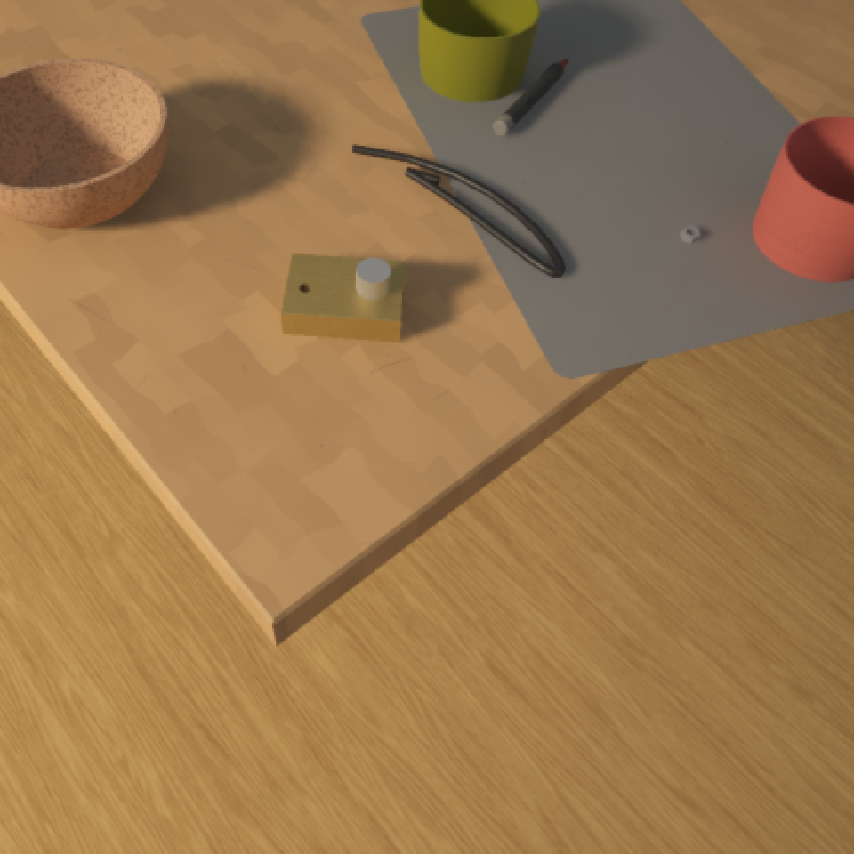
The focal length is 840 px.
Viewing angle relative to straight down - 35 deg
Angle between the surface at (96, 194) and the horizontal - 82 deg
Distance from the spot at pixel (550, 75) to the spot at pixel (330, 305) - 27.9 cm
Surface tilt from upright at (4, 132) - 30 deg
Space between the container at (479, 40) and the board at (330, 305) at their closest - 18.4 cm
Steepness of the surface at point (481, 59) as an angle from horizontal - 87 deg
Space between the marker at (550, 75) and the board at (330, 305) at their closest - 15.6 cm
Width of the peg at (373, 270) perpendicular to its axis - 1.9 cm
